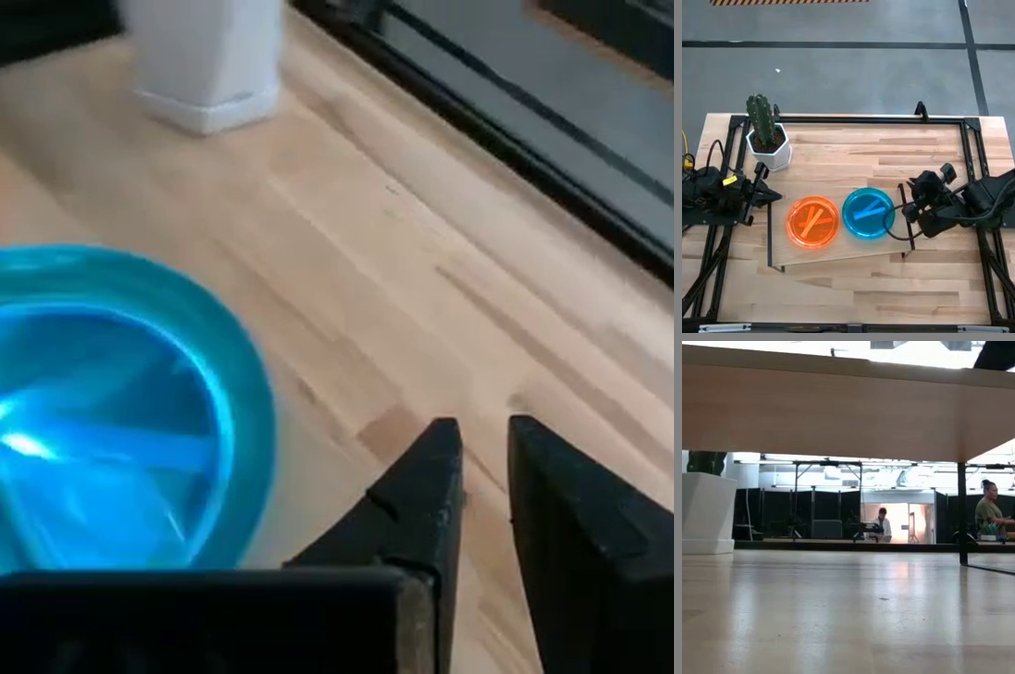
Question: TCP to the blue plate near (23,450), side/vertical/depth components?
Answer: Expressed in the hand's own frame, the displacement to the blue plate near (23,450) is 0.137 meters to the left, 0.043 meters down and 0.068 meters forward.

